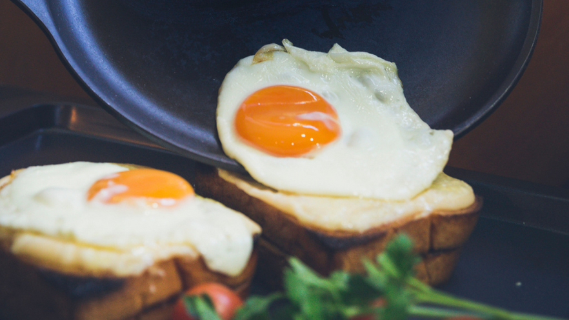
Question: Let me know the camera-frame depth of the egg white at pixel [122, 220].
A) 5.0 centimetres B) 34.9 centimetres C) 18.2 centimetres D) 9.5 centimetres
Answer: B

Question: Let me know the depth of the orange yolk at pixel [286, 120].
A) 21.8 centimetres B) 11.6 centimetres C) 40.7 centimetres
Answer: C

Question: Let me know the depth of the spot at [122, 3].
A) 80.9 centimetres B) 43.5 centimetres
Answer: B

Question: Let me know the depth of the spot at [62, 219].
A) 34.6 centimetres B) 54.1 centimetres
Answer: A

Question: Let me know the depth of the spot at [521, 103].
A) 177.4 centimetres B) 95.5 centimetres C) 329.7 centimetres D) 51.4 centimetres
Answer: D

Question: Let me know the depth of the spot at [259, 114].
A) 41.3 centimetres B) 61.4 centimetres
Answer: A

